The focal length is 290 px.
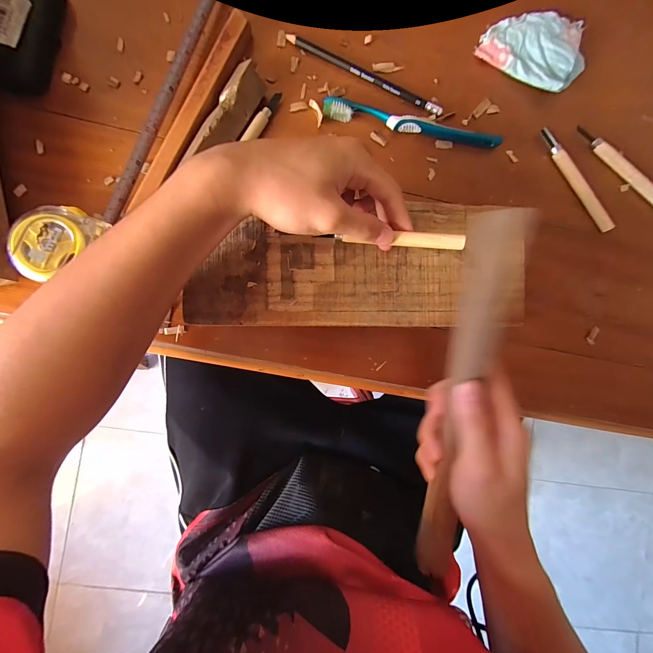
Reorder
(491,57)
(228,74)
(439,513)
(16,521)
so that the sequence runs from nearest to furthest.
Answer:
(16,521) → (439,513) → (228,74) → (491,57)

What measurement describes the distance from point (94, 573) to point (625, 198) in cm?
157.0

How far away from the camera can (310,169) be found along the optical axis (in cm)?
18.7

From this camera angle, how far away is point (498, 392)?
0.766 ft

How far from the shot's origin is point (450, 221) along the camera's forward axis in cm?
27.1

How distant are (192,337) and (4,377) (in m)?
0.14

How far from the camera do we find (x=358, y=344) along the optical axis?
0.992 feet

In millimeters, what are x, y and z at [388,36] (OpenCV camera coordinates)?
(66, -304, 309)

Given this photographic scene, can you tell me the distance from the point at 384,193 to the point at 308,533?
1.064 feet

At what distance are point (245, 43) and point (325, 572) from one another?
1.690 feet

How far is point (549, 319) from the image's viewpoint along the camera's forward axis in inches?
12.57

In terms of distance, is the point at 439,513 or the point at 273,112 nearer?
the point at 439,513

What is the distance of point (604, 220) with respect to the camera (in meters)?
0.32

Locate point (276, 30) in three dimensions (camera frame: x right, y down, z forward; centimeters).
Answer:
(-5.1, -30.3, 30.2)

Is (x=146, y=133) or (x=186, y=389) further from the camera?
(x=186, y=389)

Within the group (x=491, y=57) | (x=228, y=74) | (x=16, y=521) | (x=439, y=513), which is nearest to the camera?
(x=16, y=521)

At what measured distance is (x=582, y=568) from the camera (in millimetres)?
1053

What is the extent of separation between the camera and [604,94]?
32.9 cm

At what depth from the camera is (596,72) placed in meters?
0.33

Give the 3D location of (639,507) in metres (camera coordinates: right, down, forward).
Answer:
(1.121, 0.647, 1.054)

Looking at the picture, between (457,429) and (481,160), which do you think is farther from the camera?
(481,160)

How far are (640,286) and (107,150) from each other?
575 mm

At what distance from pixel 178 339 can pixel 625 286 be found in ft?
1.56
